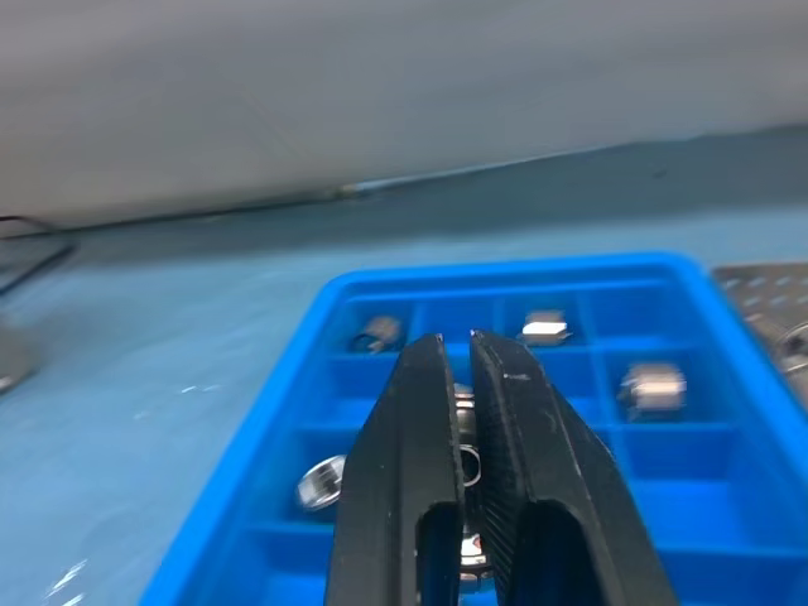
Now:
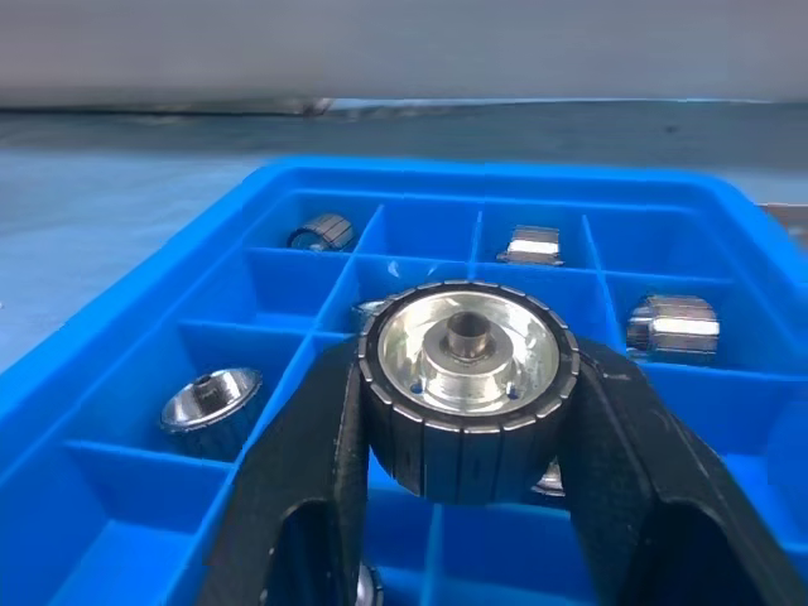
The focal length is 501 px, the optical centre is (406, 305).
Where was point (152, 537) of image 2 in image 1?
[302, 582]
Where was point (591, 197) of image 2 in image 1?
[583, 281]
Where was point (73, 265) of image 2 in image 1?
[183, 373]
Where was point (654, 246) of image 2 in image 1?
[638, 313]
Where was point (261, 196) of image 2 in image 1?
[329, 312]
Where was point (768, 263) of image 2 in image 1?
[713, 334]
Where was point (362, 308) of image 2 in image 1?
hidden
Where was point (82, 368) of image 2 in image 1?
[245, 473]
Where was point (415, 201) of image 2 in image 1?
[446, 298]
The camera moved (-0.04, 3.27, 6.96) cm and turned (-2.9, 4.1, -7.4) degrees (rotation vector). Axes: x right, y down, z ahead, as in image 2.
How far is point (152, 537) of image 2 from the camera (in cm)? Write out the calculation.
Same point in image 1: (302, 582)
Lens distortion: small
Corrected for the turn = (302, 582) rotated by (2.9, -4.1, 7.4) degrees = (234, 537)
Disparity in x = 234 - 152 = 82 px
Pixels from centre = 234 - 406 = -172 px
Depth = (focal length * move right - pixels from centre * move ahead) / disparity = (501 * (-0.04) - (-172) * 6.96) / 82 = (-20.04 - (-1197.12)) / 82 = 1177.08 / 82 = 14.4 cm
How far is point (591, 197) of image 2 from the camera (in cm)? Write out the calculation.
Same point in image 1: (583, 281)
Lens distortion: small
Corrected for the turn = (583, 281) rotated by (2.9, -4.1, 7.4) degrees = (547, 277)
Disparity in y = 277 - 197 = 80 px
Pixels from centre = 277 - 305 = -28 px
Depth = (focal length * move down - pixels from centre * move ahead) / disparity = (501 * 3.27 - (-28) * 6.96) / 80 = (1638.27 - (-194.88)) / 80 = 1833.15 / 80 = 22.9 cm
